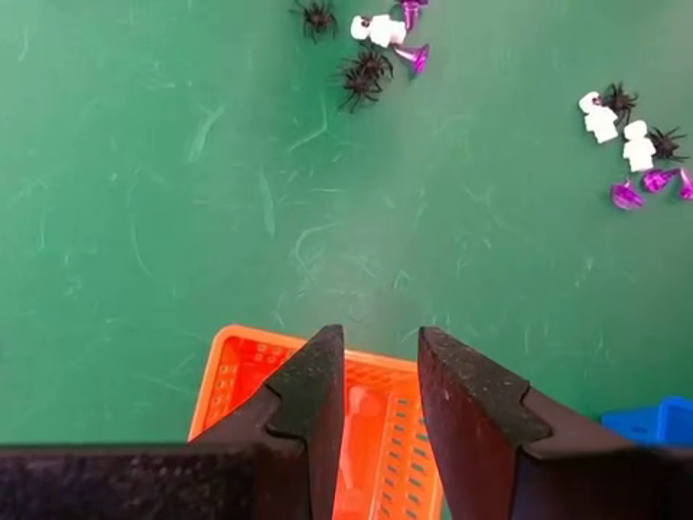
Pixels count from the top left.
If the black spider near x=664, y=139 swapped spots with whatever lies at the centre of the frame, would the centre item head left or right?

right

Measuring the black spider near x=664, y=139's sideways offset from the gripper along the camera's right-to-left axis, is it positive or negative?

negative

